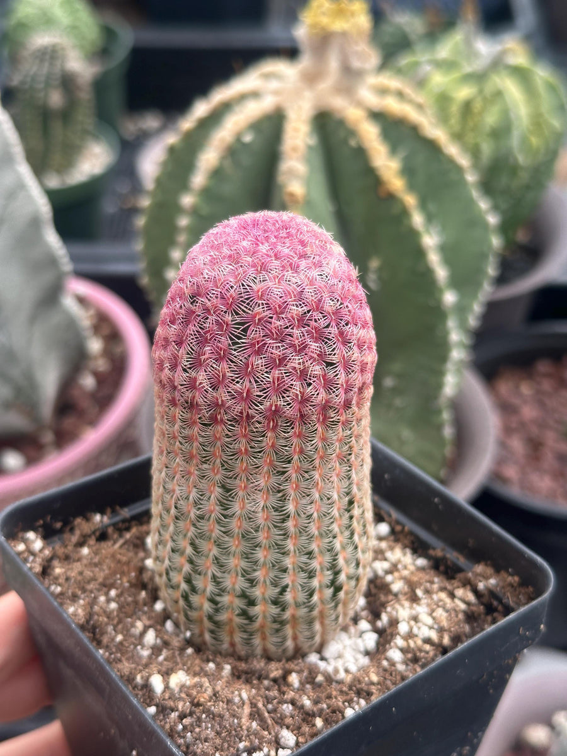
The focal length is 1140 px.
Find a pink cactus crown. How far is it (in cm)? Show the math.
Pixel: (265, 325)
Edge pixels: (155, 339), (370, 311)
Apparent size = √((370 − 155)² + (339 − 311)²) = 217 px
Physical size ≈ 4.9 cm
Distance = focal length × physical size / apparent size = 1140 × 4.9 / 217 = 25.7 cm
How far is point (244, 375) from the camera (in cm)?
25.6
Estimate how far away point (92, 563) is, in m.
0.321
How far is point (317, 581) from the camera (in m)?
0.290
